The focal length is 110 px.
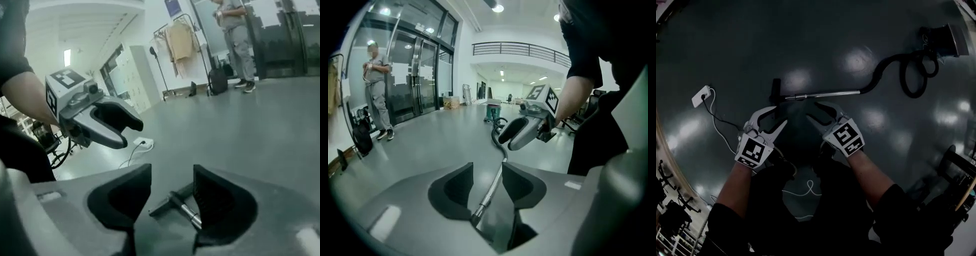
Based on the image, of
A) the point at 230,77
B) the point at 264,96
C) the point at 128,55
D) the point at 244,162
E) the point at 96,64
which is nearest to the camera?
the point at 244,162

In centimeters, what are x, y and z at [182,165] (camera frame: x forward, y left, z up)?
(66.6, -14.0, -23.8)

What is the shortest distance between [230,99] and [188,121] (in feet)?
2.292

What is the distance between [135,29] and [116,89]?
3411 millimetres

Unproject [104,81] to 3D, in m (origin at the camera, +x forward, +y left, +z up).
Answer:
(5.324, 3.182, 2.476)

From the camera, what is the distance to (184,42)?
1.414 meters

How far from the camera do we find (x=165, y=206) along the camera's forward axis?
1.561ft

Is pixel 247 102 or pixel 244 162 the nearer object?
pixel 244 162

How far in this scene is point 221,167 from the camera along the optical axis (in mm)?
535

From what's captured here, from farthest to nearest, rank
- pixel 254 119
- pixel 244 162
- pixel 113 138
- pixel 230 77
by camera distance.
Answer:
1. pixel 230 77
2. pixel 254 119
3. pixel 244 162
4. pixel 113 138

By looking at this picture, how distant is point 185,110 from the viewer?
140.5 cm

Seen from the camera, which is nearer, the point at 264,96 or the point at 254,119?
the point at 254,119

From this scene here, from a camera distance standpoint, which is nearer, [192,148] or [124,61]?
[192,148]

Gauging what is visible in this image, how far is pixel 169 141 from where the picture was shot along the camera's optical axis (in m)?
0.930

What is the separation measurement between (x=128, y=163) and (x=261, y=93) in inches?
67.21

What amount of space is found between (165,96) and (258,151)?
2.496m

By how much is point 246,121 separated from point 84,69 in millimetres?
6589

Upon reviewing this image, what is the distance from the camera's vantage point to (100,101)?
199 millimetres

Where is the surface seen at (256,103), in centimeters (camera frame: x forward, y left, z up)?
(86.6, -103.0, 22.8)

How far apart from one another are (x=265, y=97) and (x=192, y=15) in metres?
1.869

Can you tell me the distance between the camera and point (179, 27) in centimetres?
131.3

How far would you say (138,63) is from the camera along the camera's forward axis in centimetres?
229.6

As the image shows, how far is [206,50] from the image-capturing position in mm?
1644
